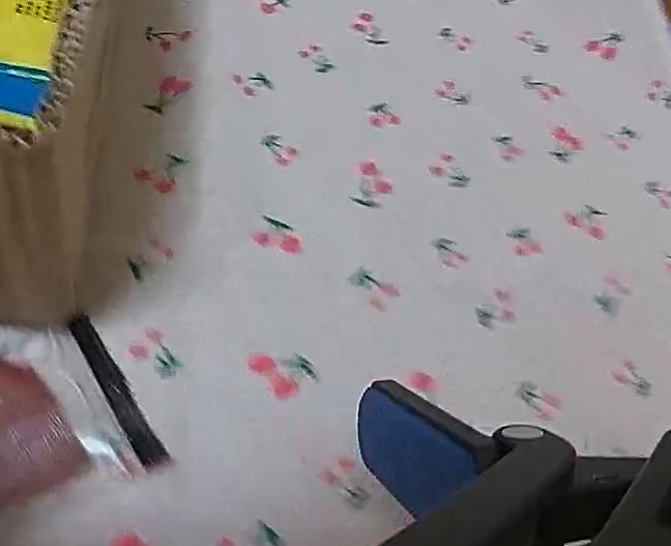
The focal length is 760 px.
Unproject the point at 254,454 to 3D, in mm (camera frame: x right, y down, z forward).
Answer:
(-19, 46, 191)

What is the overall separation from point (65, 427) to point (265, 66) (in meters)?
0.143

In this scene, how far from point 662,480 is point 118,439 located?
0.137 m

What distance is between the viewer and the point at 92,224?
212mm

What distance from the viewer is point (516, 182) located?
0.262m

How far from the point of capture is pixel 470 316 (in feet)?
0.753

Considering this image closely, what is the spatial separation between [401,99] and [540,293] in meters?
0.084

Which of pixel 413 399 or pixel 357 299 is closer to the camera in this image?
pixel 413 399

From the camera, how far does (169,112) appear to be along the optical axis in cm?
24.0

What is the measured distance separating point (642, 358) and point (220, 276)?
139mm

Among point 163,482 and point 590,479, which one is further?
point 163,482

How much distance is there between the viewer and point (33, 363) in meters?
0.187

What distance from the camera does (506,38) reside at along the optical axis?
306 mm

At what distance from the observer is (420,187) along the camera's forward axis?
0.823 ft

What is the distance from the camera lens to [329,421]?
20.1cm

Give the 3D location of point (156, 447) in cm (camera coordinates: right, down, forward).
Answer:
(-4.3, 4.4, 18.5)

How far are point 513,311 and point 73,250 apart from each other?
0.134 metres

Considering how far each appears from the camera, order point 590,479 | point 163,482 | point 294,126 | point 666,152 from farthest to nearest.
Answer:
point 666,152 > point 294,126 > point 163,482 > point 590,479

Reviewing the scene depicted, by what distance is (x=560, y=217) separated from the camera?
26.0 centimetres

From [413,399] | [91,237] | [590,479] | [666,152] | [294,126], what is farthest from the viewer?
[666,152]

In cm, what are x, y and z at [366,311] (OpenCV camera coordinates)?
(0.9, 1.1, 22.1)

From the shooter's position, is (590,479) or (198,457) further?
(198,457)

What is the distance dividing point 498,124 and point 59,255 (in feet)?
0.570
